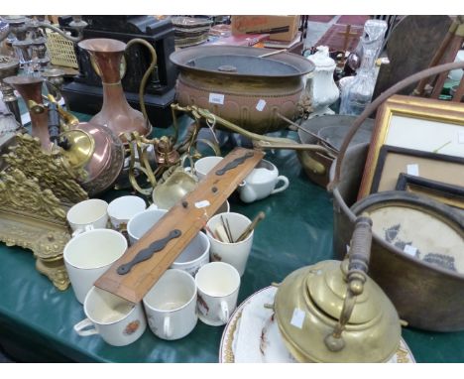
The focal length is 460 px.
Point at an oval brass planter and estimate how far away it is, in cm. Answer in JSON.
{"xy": [242, 84], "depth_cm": 96.2}
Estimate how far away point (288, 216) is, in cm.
94.9
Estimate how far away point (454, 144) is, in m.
0.757
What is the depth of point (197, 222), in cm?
76.0
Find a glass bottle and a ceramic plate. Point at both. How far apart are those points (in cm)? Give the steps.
Glass bottle: at (365, 70), depth ~ 122.4 cm
Ceramic plate: at (267, 336), depth ~ 66.1 cm
Gap in the image plane ~ 61.4 cm
Depth gap = 122.4 - 66.1 = 56.3 cm
Total distance = sqrt(gap in the image plane**2 + depth gap**2) = sqrt(61.4**2 + 56.3**2) = 83.3 cm
